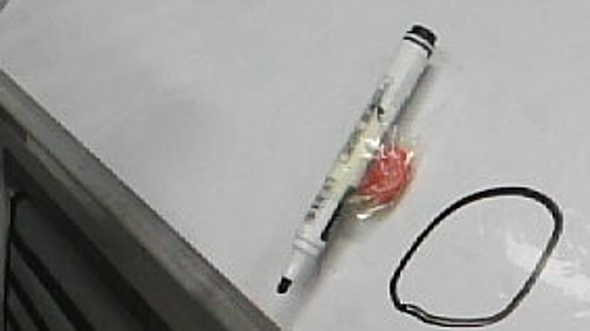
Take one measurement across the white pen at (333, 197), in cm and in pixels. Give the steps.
Real span ≈ 13.7 cm
Endpoints: (281, 291), (427, 30)
Span in the image = sqrt((427 - 281)^2 + (291 - 30)^2) = 299 px
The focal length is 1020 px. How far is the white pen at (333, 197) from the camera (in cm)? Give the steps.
Distance from the camera = focal length * real span / span in the image = 1020 * 13.7 / 299 = 46.7 cm
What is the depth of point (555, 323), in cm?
39.2
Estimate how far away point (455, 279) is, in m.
0.429
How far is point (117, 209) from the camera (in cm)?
58.8
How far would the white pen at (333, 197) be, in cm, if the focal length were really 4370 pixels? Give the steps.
Distance from the camera = focal length * real span / span in the image = 4370 * 13.7 / 299 = 200.2 cm
